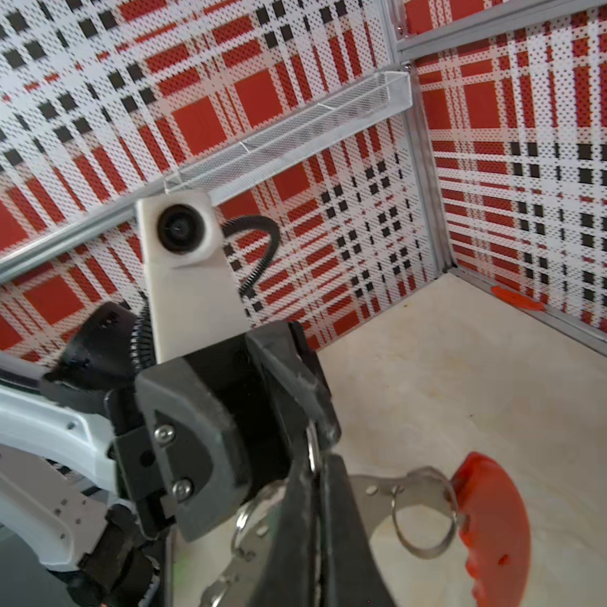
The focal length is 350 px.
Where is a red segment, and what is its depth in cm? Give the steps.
Pixel: (54, 299)
Opposite edges: (36, 309), (71, 290)
Size in pixels = √((71 − 36)² + (309 − 290)²) = 40 px
True size ≈ 6.8 cm
Depth = focal length × true size ÷ size in pixels = 350 × 6.8 ÷ 40 = 59.5 cm
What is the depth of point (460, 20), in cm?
52.5
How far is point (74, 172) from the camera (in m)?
0.58
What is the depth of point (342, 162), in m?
0.73
